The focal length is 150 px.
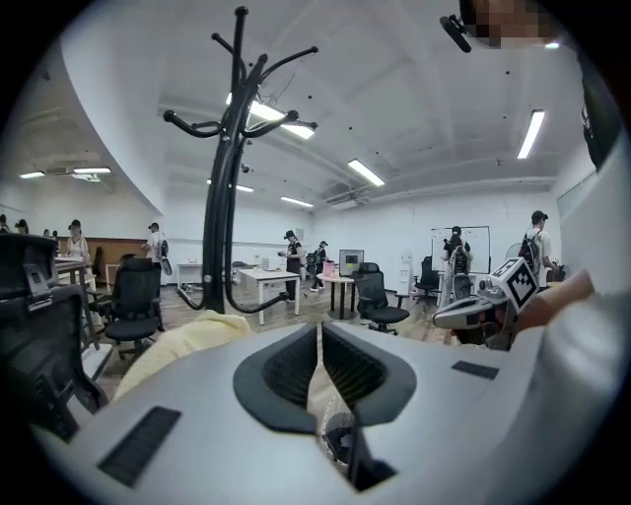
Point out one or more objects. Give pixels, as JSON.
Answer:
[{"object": "cloth", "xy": [174, 348]}]

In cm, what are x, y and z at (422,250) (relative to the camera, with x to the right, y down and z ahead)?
(281.4, -5.8, 342.8)

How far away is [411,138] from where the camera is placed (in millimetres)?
2406

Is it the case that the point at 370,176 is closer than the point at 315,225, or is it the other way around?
the point at 370,176

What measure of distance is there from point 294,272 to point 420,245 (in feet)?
11.001

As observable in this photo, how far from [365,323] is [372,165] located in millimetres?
3848

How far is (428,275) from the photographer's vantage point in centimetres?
308.3

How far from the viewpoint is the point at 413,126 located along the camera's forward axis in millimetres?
2089

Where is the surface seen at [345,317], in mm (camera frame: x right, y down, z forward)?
(534, 1164, 2507)

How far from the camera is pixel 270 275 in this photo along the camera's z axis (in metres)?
2.417

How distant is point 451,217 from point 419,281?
184.2cm

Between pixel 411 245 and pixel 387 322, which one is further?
pixel 411 245

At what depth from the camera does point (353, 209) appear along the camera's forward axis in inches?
201.93

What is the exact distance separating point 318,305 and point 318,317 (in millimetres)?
608

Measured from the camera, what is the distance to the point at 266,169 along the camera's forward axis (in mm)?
3649

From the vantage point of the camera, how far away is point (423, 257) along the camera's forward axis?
11.130 ft

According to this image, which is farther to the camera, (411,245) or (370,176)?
(411,245)

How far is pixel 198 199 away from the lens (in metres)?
3.769
